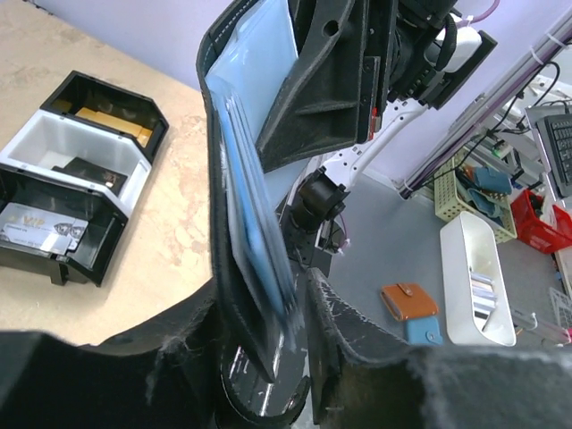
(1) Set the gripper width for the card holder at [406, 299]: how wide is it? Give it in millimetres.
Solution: 77
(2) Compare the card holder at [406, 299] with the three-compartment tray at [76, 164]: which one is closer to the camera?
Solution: three-compartment tray
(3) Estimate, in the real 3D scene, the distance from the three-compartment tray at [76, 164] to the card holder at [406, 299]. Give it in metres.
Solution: 0.659
